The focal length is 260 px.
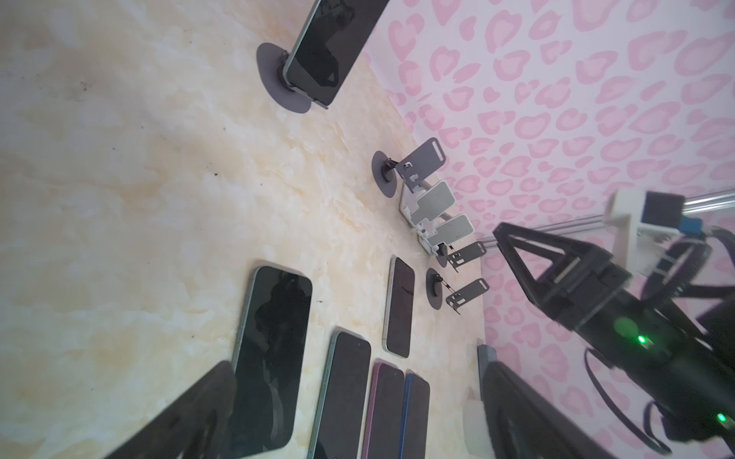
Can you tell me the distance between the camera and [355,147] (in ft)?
1.435

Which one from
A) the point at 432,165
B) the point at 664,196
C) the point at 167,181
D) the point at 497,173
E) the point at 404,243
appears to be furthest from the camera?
the point at 497,173

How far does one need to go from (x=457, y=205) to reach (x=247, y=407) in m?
0.808

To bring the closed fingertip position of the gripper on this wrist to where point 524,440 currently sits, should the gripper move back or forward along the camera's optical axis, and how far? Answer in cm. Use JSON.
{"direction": "back", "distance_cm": 1.8}

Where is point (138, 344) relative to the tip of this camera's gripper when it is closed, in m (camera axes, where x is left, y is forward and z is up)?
(0.151, 0.080, -0.024)

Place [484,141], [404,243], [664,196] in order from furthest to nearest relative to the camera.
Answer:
[484,141] > [404,243] > [664,196]

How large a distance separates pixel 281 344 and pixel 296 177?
0.179 metres

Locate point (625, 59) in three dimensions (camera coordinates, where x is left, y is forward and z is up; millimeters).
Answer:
(-504, 485, 300)

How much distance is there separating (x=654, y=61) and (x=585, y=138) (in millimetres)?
162

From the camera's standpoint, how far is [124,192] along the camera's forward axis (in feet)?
0.612

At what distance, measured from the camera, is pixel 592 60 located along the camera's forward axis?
496 mm

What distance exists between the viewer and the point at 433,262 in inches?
23.60

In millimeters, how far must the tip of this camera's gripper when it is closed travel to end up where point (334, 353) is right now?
223

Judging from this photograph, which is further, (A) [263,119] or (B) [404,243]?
(B) [404,243]

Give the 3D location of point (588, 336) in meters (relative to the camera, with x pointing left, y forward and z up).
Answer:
(-0.212, 0.236, -0.093)

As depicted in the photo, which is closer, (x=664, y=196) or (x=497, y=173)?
(x=664, y=196)

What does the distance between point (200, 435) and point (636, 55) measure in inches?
30.73

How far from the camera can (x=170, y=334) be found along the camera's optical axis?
190 mm

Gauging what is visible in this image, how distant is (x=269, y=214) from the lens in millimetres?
278

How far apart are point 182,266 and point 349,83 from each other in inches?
15.66

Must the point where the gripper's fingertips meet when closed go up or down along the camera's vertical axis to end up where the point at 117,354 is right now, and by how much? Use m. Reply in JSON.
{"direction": "down", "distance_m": 0.026}

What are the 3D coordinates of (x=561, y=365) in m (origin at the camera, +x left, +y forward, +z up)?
(-0.549, 0.694, -0.346)

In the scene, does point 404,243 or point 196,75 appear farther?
point 404,243

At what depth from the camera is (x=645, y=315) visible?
0.219 m

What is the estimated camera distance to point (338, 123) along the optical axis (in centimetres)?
41.3

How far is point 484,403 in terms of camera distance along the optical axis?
3.75 inches

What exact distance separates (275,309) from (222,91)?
214 millimetres
